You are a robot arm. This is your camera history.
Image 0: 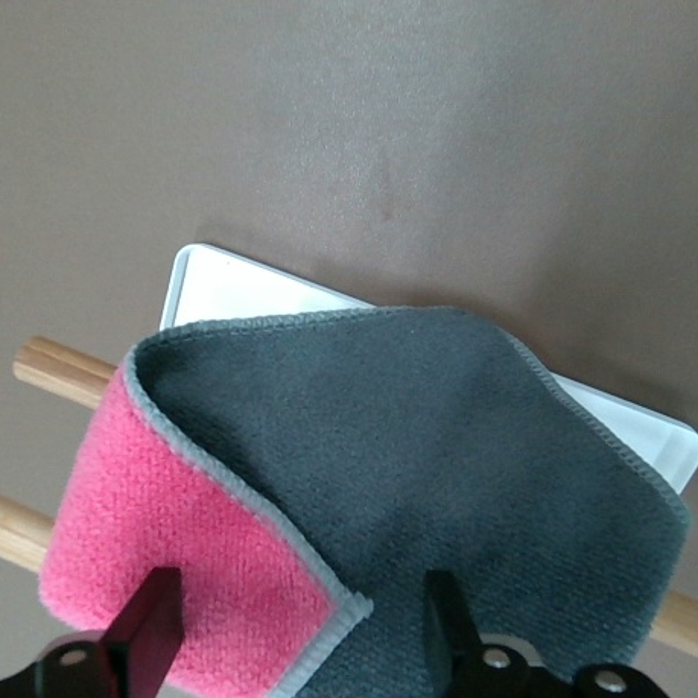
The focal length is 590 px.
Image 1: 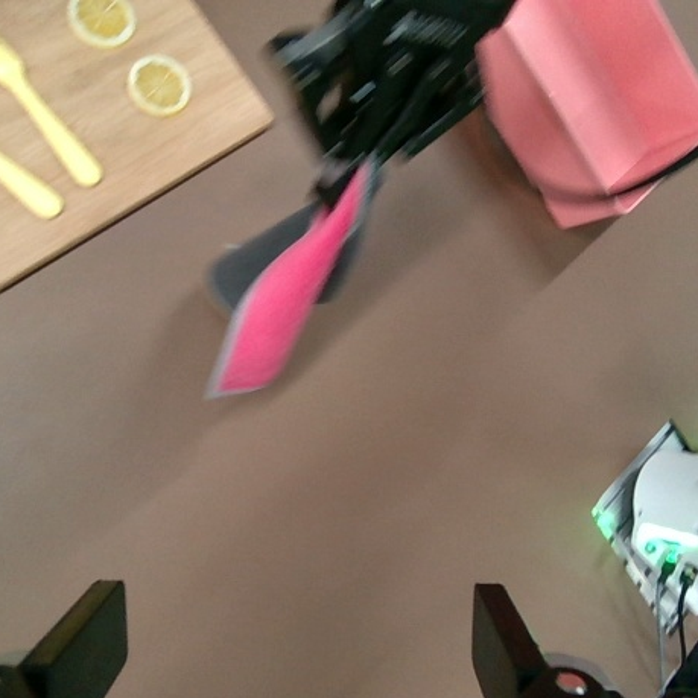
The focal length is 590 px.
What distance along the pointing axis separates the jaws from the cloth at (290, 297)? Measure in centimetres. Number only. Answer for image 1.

23.8

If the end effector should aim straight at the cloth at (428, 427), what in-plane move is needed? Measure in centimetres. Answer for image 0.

3.7 to the right, 4.4 up

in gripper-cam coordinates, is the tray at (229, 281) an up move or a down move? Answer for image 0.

up

